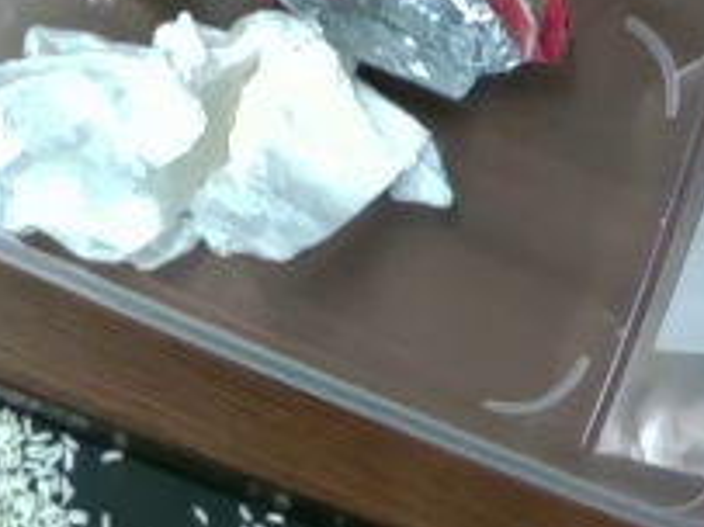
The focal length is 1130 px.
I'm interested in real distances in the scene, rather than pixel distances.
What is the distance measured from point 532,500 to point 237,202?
0.14m

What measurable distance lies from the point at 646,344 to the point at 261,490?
5.14 inches

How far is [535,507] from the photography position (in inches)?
14.39

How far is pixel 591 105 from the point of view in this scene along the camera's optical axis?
0.38 meters

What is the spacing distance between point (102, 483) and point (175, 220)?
81 millimetres

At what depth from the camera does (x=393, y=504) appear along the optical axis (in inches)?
14.16

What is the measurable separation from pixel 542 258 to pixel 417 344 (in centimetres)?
5.1

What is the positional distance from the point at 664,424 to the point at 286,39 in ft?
0.52

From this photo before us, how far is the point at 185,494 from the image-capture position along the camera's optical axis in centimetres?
34.8

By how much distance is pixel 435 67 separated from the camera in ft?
1.14

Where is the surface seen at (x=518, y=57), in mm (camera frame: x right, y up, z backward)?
(53, 65, -349)

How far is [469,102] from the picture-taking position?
0.38 metres

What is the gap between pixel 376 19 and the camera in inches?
13.34

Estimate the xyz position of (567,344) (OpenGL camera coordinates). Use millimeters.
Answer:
(71, -26, -372)

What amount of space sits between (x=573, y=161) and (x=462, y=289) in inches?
2.32

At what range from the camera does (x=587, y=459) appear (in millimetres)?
364

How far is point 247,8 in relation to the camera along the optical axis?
368mm

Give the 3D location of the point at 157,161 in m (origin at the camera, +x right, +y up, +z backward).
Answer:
(-0.053, 0.029, -0.313)
